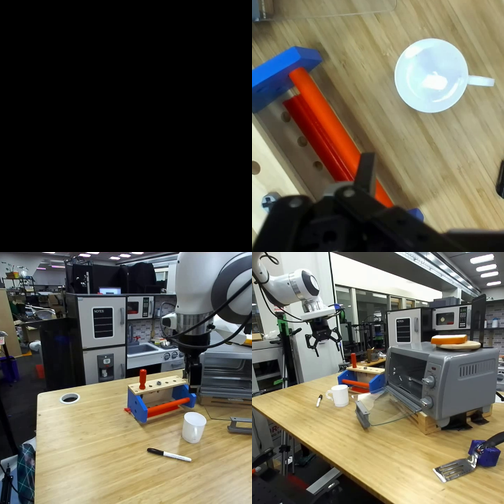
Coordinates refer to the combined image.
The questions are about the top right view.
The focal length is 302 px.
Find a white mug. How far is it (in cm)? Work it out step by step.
Location: (428, 76)
Endpoints: (398, 92), (464, 58)
Apparent span = sqrt((464 - 398)^2 + (92 - 58)^2) = 74 px
Real span: about 7.2 cm
Depth = focal length * real span / apparent span = 302 * 7.2 / 74 = 29.4 cm
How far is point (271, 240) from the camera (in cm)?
8.9
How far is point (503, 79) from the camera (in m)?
0.368
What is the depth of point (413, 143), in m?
0.397
